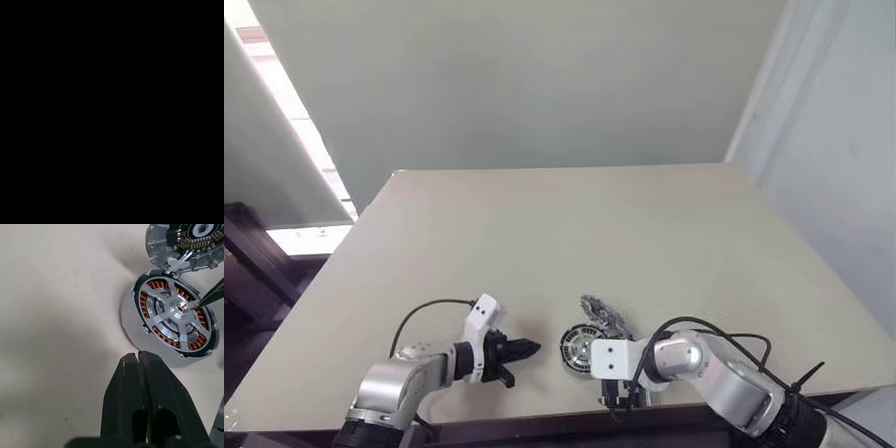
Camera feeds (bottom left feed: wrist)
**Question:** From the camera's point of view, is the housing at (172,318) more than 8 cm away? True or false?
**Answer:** True

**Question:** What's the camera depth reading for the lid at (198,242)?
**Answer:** Maybe 14.8 cm.

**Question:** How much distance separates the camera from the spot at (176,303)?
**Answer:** I'd estimate 17.1 cm.

